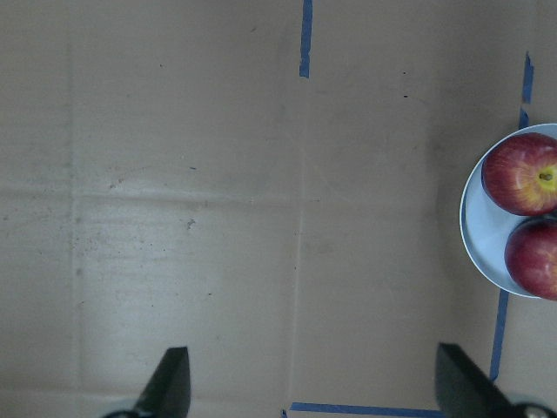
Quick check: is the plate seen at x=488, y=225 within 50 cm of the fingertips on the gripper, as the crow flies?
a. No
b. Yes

b.

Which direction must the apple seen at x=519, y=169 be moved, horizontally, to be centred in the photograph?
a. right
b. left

b.

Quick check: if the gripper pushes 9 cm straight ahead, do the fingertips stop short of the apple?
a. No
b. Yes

b.

